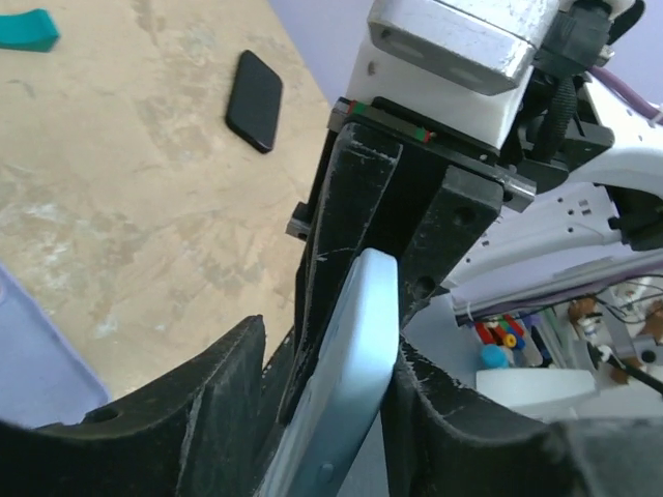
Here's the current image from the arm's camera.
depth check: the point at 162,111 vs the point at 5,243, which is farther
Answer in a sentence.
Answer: The point at 162,111 is the more distant one.
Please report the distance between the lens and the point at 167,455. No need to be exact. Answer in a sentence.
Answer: That's 0.06 meters.
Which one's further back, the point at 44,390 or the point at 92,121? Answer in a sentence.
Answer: I'd go with the point at 92,121.
